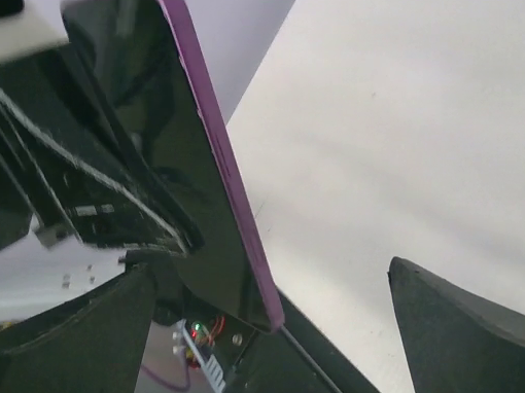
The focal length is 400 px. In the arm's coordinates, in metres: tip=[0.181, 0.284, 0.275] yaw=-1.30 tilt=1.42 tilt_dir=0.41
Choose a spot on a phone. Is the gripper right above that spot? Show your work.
Phone: pixel (129, 29)
Going straight down, the gripper lands at: (502, 351)
Offset right in the picture ≈ 0.006 m (as if seen from straight overhead; perspective puts the point's pixel left of the landing spot)
Offset up in the picture ≈ 0.060 m
Picture right, in the arm's axes = (cos(yaw), sin(yaw)) = (cos(-1.30), sin(-1.30)) = (0.267, -0.964)
Picture up, in the arm's axes = (-sin(yaw), cos(yaw)) = (0.964, 0.267)
Move = offset right × picture right + offset up × picture up = 0.006 × (0.267, -0.964) + 0.060 × (0.964, 0.267) = (0.059, 0.010) m
New position = tip + move = (0.181, 0.284) + (0.059, 0.010) = (0.240, 0.294) m
Length of the move = √(0.059² + 0.010²) = 0.060 m
Lined up (within 0.02 m)? 0.060 ≥ 0.02, so no
